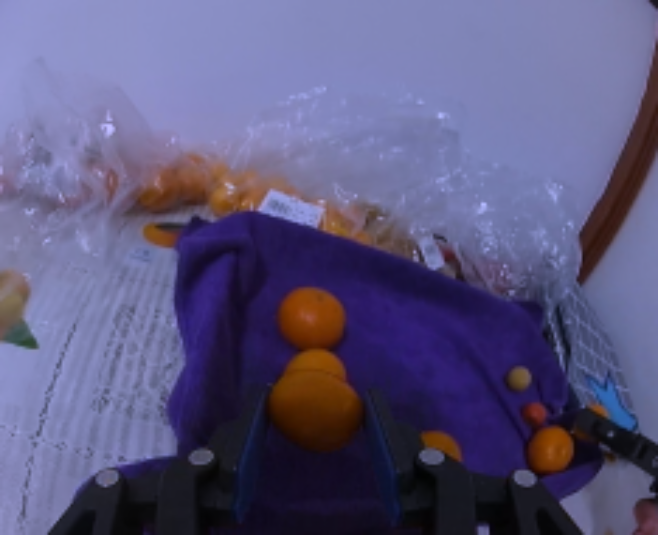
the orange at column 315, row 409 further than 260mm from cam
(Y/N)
N
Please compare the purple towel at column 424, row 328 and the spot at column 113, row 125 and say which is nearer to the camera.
the spot at column 113, row 125
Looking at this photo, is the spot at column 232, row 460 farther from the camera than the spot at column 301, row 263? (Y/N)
N
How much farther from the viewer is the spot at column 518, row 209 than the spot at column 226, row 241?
150mm
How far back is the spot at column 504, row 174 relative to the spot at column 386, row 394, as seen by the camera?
135mm
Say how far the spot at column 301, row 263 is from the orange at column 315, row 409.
155mm
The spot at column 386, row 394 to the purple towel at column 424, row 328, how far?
95mm
